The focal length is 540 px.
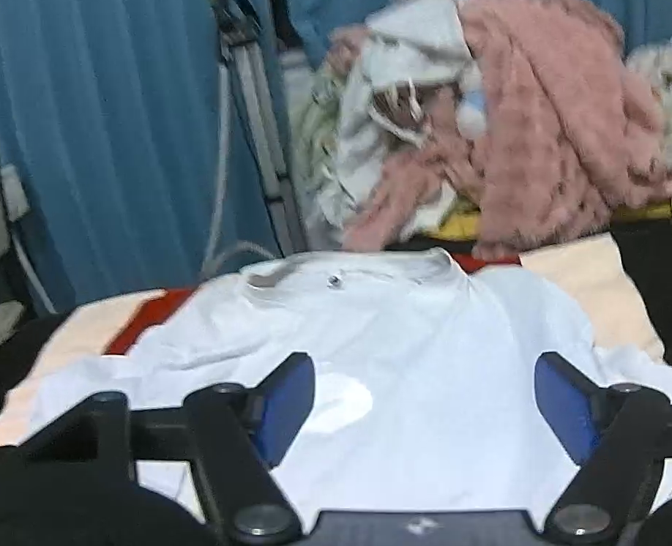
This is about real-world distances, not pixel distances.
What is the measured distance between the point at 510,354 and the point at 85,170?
5.407 feet

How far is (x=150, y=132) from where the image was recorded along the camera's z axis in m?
1.632

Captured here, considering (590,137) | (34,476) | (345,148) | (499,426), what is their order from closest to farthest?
(34,476) < (499,426) < (590,137) < (345,148)

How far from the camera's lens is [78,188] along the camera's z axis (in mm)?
1725

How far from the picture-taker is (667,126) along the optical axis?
39.17 inches

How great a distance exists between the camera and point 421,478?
37.9 centimetres

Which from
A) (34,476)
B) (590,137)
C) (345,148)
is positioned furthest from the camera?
(345,148)

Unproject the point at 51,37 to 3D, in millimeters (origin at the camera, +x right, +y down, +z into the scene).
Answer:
(-979, -743, 1513)

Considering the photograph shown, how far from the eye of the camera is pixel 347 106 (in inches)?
47.12

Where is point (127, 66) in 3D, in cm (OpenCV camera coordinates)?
(-67.7, -62.5, 154.2)

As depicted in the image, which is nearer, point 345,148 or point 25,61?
point 345,148

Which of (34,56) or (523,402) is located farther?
(34,56)

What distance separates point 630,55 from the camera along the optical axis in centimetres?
136.7

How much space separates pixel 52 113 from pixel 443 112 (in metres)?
1.327

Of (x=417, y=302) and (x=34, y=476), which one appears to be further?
(x=417, y=302)

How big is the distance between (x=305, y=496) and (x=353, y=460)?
0.160 feet

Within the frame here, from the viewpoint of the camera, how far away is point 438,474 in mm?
378

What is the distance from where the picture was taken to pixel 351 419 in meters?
0.441

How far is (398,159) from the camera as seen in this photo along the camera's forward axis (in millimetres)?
1175

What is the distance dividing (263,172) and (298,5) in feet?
1.666

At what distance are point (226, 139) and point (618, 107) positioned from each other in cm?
98.1

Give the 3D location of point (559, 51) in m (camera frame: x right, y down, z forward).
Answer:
(0.445, -0.451, 0.972)

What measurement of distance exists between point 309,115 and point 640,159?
83.0 centimetres
